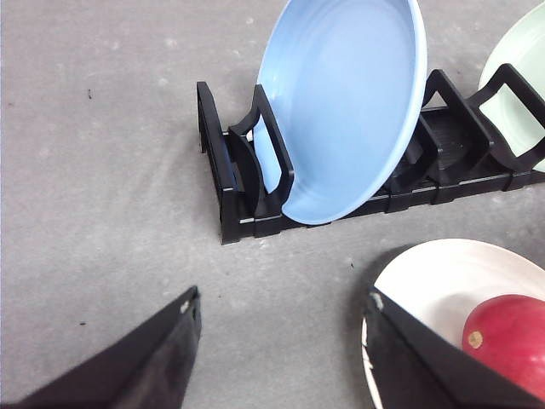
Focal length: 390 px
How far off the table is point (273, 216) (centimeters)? It's 2.4 centimetres up.
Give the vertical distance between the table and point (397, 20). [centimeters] Its height is 17.2 centimetres.
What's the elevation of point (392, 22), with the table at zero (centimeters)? It's 16.8 centimetres up.
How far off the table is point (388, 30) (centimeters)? Its height is 16.2 centimetres.
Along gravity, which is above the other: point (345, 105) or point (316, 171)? Point (345, 105) is higher.
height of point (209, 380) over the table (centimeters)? Its height is 0.0 centimetres.
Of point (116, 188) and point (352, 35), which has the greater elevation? Point (352, 35) is higher.
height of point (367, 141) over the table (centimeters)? It's 10.7 centimetres up.
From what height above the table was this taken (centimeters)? It's 30.7 centimetres up.
